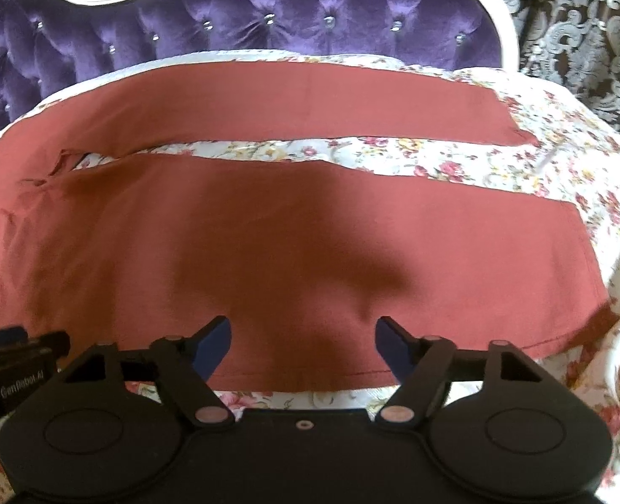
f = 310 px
(1) Find the purple tufted headboard and give the pixel. Not visible? Then just say "not visible".
Solution: (261,29)
(2) What distance is pixel (564,372) from the camera at, in meters? Roughly is fine.
Solution: 0.16
(3) Could you check if pixel (284,278) is closer to the camera than 0.13m?
Solution: Nope
